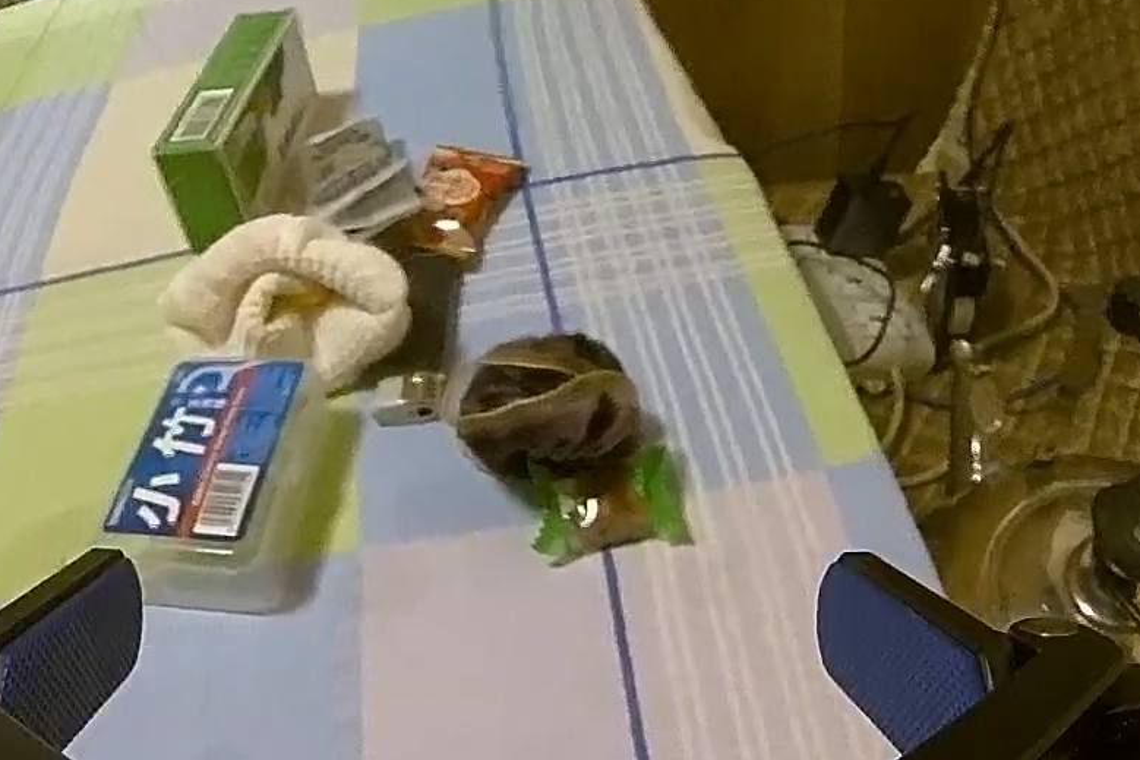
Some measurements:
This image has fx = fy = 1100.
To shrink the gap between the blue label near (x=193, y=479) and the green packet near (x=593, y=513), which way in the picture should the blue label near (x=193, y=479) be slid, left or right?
right
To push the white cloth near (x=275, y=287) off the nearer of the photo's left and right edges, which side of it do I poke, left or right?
right
